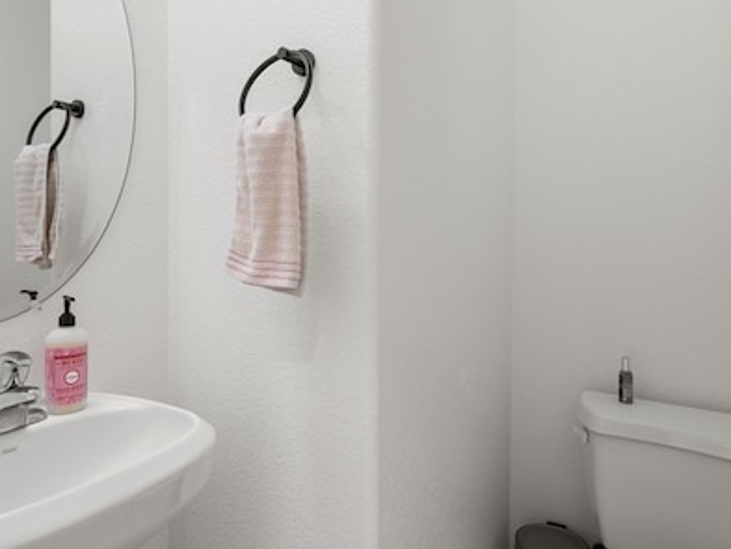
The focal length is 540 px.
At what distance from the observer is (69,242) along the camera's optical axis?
0.99 metres

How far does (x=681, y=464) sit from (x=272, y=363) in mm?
949

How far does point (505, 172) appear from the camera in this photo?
152cm

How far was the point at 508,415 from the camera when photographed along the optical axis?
1.66 metres

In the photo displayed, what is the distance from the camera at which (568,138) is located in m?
1.52

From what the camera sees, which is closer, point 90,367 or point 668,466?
point 90,367

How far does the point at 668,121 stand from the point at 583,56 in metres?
0.29

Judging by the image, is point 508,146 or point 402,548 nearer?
point 402,548

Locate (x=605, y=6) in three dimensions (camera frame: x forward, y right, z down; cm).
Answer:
(144, 67, -75)

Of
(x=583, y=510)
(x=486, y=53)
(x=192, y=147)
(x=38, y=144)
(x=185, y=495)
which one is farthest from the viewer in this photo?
(x=583, y=510)

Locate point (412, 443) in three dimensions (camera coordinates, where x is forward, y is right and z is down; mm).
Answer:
(1066, 89, 321)

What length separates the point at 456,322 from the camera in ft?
4.10

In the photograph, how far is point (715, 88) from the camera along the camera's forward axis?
1.34 metres

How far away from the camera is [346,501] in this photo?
1.00 metres

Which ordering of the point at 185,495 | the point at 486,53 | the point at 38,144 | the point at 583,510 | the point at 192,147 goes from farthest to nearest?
1. the point at 583,510
2. the point at 486,53
3. the point at 192,147
4. the point at 38,144
5. the point at 185,495

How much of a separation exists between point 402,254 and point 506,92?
78 cm

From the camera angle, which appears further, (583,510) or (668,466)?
(583,510)

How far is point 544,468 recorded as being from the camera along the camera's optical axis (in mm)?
1639

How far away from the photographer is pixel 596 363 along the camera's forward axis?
1.54m

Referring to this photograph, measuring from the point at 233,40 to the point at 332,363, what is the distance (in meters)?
0.67

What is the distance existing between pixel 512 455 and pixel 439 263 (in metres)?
0.83

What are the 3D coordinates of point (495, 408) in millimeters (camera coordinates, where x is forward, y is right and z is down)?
(1535, 362, 366)

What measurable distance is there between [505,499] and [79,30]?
162cm
